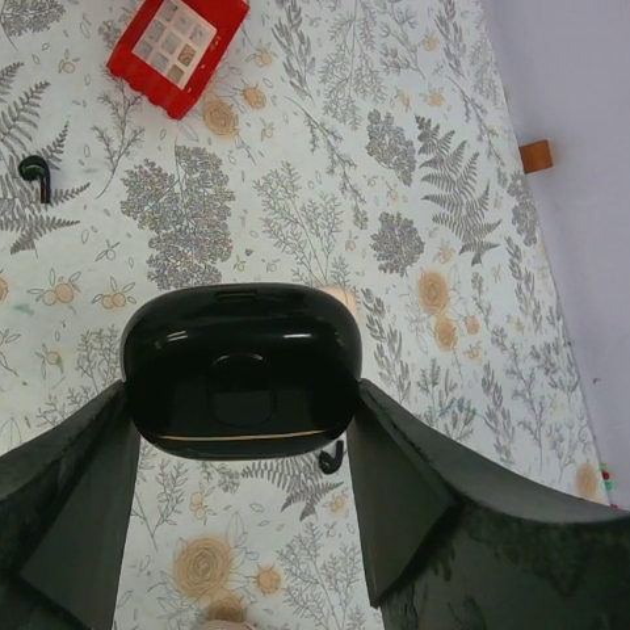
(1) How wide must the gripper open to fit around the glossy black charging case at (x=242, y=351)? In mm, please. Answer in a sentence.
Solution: Side to side, the width of the glossy black charging case at (x=242, y=351) is about 51 mm.
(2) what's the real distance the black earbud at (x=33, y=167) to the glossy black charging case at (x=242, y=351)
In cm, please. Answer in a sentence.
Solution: The actual distance between the black earbud at (x=33, y=167) and the glossy black charging case at (x=242, y=351) is close to 29.8 cm.
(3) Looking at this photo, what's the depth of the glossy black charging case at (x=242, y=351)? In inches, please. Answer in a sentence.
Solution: The distance between the lens and the glossy black charging case at (x=242, y=351) is 4.5 in.
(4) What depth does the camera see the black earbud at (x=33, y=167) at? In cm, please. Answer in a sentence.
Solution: The estimated depth of the black earbud at (x=33, y=167) from the camera is 35.9 cm.
